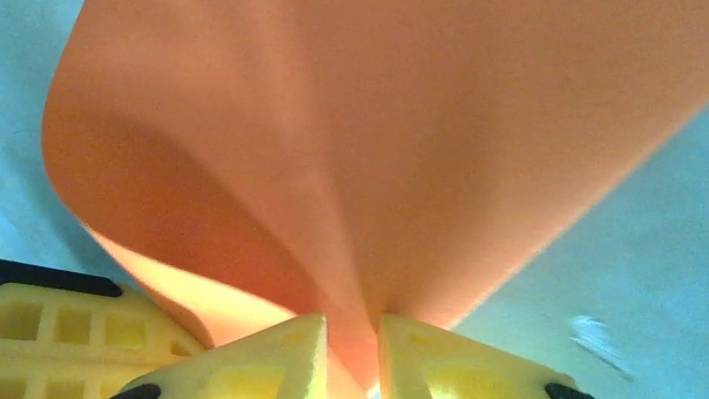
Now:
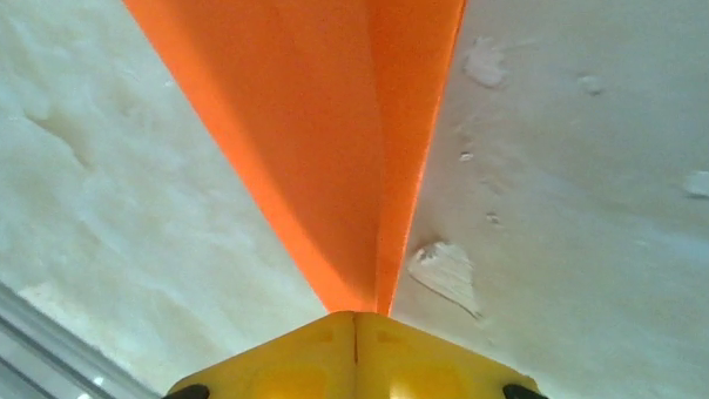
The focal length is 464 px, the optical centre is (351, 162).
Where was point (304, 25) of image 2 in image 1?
out of view
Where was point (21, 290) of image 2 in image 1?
out of view
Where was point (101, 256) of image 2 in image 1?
out of view
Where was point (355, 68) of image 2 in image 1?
out of view
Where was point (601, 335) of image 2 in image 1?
out of view
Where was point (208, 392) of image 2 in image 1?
on the gripper
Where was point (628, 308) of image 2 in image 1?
out of view
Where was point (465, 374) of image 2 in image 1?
on the gripper
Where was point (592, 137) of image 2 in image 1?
out of view
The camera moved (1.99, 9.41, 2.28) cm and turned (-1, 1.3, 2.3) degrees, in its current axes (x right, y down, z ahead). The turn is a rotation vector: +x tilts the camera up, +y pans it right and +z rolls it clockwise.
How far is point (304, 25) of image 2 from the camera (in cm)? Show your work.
Match in image 1: out of view, so can't triangulate
Depth: about 8.6 cm
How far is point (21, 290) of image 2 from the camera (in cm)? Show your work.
Match in image 1: out of view, so can't triangulate
Depth: about 17.4 cm
